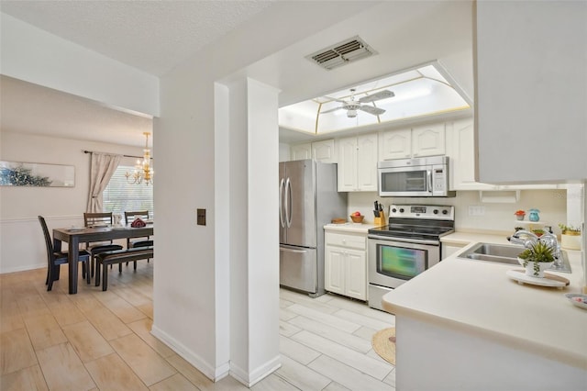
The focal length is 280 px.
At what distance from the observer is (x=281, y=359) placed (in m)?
2.20

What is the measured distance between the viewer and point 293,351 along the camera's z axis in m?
2.33

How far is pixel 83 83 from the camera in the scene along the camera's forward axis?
198 centimetres

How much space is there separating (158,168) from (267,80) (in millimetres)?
1278

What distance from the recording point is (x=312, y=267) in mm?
3588

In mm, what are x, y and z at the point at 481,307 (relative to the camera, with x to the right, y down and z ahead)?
(756, 453, 1132)

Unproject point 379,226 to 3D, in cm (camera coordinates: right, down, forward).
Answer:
(113, 40, 369)

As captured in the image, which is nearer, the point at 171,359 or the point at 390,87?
the point at 171,359

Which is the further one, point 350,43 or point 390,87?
point 390,87

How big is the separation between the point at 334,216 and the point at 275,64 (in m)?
2.57

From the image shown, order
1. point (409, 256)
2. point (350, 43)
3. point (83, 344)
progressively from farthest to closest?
point (409, 256)
point (83, 344)
point (350, 43)

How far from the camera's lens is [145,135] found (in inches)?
192

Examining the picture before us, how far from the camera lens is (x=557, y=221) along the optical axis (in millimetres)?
2766

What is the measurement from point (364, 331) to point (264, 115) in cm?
216

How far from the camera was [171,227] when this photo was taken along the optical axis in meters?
2.37

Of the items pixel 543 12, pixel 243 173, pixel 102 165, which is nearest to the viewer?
pixel 543 12

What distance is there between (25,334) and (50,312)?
20.9 inches

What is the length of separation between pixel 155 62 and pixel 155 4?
0.72 m

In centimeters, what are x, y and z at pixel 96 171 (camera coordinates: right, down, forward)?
(-383, -47, 546)

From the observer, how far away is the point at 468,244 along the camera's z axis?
2596 mm

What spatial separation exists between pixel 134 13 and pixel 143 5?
0.38 ft

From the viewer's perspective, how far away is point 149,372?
2.03 metres

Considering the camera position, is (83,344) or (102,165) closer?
(83,344)
